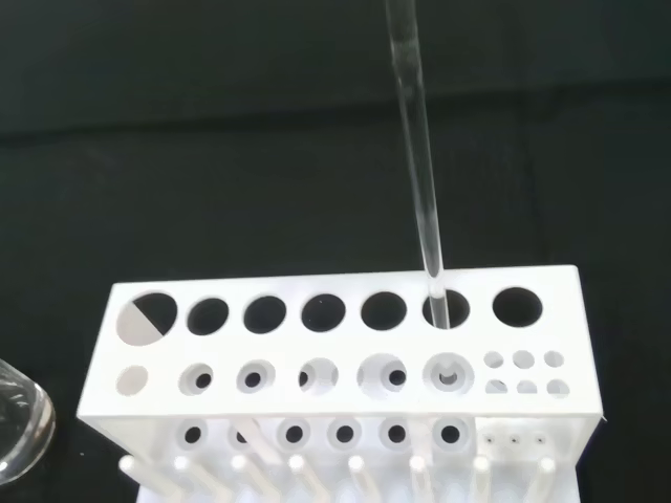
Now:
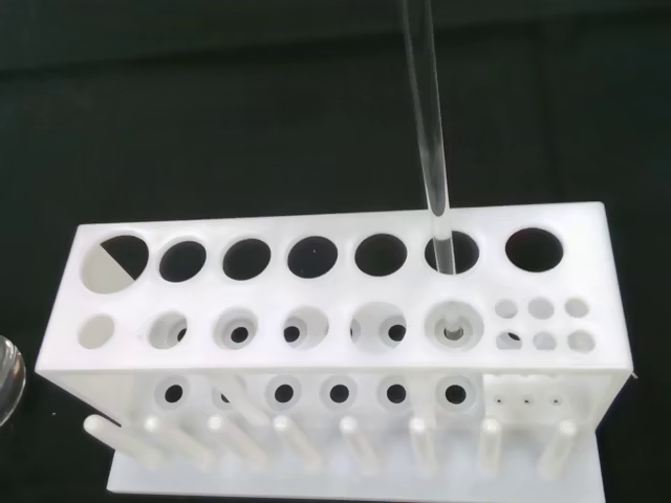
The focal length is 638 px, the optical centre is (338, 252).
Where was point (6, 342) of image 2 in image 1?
[36, 386]
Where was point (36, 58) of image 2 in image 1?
[59, 120]
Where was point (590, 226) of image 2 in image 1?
[565, 287]
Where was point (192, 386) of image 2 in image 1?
[209, 428]
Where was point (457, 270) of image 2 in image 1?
[451, 325]
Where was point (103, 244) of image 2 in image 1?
[135, 301]
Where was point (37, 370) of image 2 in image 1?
[78, 415]
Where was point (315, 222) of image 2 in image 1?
[325, 281]
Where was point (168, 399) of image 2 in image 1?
[187, 440]
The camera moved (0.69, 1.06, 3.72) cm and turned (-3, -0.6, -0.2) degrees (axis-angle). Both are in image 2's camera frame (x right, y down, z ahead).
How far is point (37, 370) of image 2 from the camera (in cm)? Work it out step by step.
Match in image 1: (78, 415)
Lens distortion: small
With the camera's turn undone = (78, 415) rotated by (3, 0.6, 0.2) degrees = (88, 378)
Parallax in x = 88 − 37 = 51 px
Pixels from centre = 88 − 338 = -250 px
Depth = (focal length × move right − pixels from centre × move ahead) / parallax = (638 × 0.69 − (-250) × 3.72) / 51 = (440.22 − (-930)) / 51 = 1370.22 / 51 = 26.9 cm
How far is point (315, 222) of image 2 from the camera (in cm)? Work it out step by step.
Match in image 1: (325, 281)
Lens distortion: small
With the camera's turn undone = (325, 281) rotated by (3, 0.6, 0.2) degrees = (332, 248)
Parallax in y = 248 − 222 = 26 px
Pixels from centre = 248 − 252 = -4 px
Depth = (focal length × move down − pixels from centre × move ahead) / parallax = (638 × 1.06 − (-4) × 3.72) / 26 = (676.28 − (-14.88)) / 26 = 691.16 / 26 = 26.6 cm
